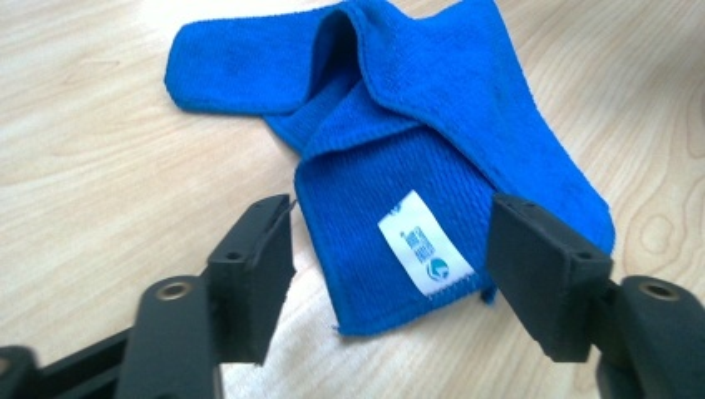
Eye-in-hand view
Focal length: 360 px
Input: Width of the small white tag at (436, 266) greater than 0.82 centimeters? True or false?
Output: True
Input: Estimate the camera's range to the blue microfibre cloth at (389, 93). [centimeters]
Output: Approx. 13.9 centimeters
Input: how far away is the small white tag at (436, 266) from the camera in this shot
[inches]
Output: Approx. 5.1 inches
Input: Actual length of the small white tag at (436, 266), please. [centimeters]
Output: Approx. 3.4 centimeters
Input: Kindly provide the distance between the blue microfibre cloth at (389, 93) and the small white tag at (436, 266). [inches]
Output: Approx. 2.7 inches
